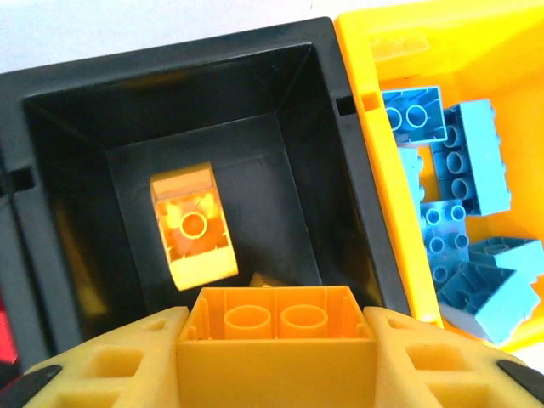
Of the surface at (x=197, y=128) and the oblong yellow lego near (x=276, y=327), the camera is farther from the surface at (x=197, y=128).
Measured from the camera, the closer of the surface at (x=458, y=341) and the surface at (x=46, y=313) is the surface at (x=458, y=341).
Between the surface at (x=254, y=100) and the surface at (x=136, y=57), the lens is nearest to the surface at (x=136, y=57).
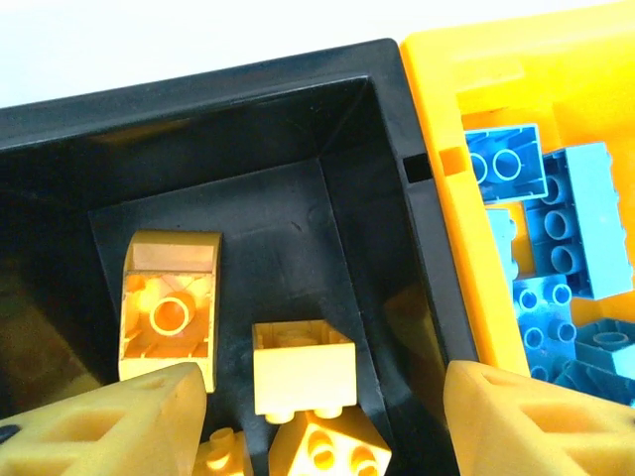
Of the black bin near (x=248, y=119) and the surface at (x=529, y=114), the camera is farther from the surface at (x=529, y=114).
Measured from the camera, the closer of the surface at (x=513, y=64) and the surface at (x=196, y=76) is the surface at (x=196, y=76).
Between the surface at (x=116, y=189) and the surface at (x=23, y=380), the lens is nearest to the surface at (x=23, y=380).
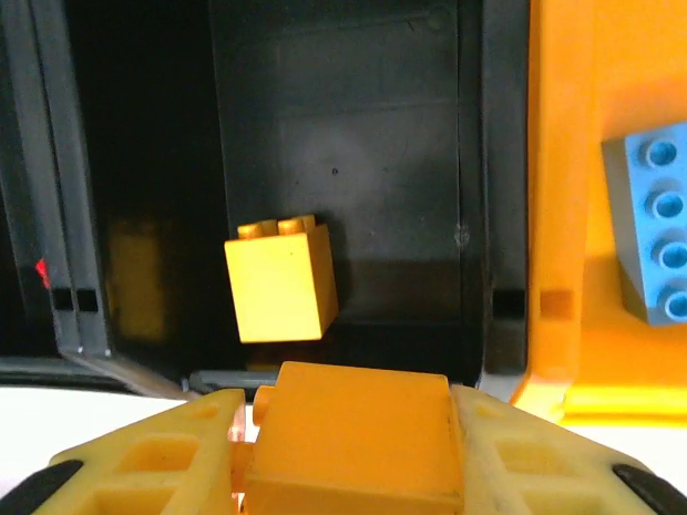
Of the surface at (x=561, y=86) and the blue brick near (x=657, y=232), the camera is farther from the blue brick near (x=657, y=232).
Measured from the camera, the closer of the yellow brick near (x=352, y=459) and the surface at (x=307, y=343) is the yellow brick near (x=352, y=459).
Between the surface at (x=559, y=348) and the surface at (x=101, y=387), the lens is nearest to the surface at (x=559, y=348).
